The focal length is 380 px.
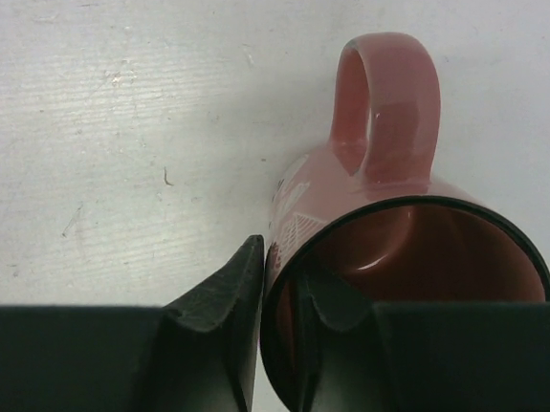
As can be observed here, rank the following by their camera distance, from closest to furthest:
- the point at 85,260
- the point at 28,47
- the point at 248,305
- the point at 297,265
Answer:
the point at 248,305, the point at 297,265, the point at 28,47, the point at 85,260

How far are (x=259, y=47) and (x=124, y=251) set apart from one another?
0.447 ft

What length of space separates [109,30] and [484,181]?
0.751ft

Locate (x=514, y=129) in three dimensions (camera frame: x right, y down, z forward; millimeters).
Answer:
(145, -46, 223)

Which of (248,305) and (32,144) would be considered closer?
(248,305)

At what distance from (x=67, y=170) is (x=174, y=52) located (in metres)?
0.09

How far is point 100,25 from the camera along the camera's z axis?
0.19m

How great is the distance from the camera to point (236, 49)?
19.5 cm

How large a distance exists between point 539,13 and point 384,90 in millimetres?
179

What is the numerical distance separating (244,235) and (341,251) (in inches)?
2.27

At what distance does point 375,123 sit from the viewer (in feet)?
0.33

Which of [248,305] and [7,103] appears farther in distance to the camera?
[7,103]

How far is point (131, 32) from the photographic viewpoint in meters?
0.19

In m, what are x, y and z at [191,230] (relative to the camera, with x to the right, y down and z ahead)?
(-0.048, 0.014, 0.218)

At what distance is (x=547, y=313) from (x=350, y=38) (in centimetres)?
19.5

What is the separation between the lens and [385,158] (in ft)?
0.34

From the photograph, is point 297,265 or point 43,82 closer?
point 297,265

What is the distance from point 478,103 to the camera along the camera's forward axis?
21.6 cm

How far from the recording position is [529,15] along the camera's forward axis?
206 mm

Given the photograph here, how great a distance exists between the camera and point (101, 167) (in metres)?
0.20

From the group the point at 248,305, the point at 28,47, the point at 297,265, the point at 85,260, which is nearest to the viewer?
the point at 248,305

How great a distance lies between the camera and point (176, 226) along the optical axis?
0.709ft

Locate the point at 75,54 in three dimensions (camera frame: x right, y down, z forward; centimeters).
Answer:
(-10.0, -7.6, 18.8)
